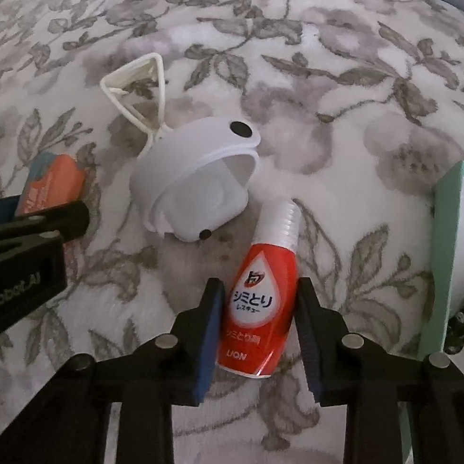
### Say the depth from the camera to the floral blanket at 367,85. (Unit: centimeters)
The depth is 16.8 cm.

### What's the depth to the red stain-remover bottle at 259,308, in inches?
4.1 in or so.

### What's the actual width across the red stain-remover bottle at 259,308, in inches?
0.9 in

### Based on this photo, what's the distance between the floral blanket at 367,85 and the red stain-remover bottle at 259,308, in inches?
They're about 6.0 in apart.

